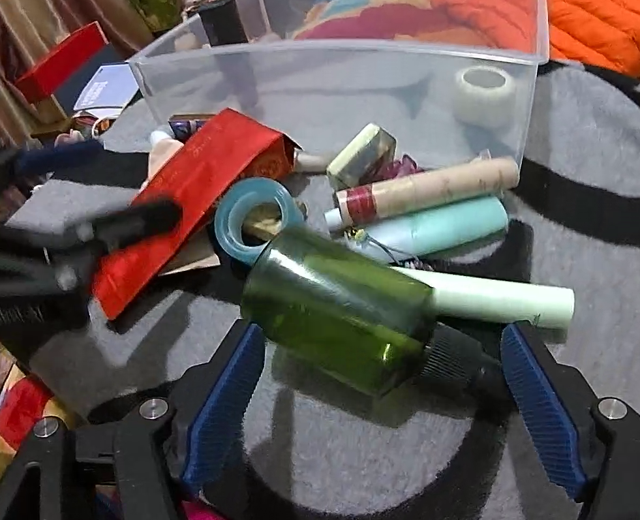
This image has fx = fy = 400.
Question: The green bottle located at (342, 309) — depth? [inches]
Answer: 4.5 inches

Question: How much distance separates the camera from the grey blanket located at (616, 316)? [inches]
Answer: 5.1 inches

Question: At what distance from the camera does the bin located at (336, 81) appear? [inches]
Answer: 7.3 inches

Question: What's the range from the camera to the spot at pixel (406, 33)? [inches]
Answer: 11.4 inches

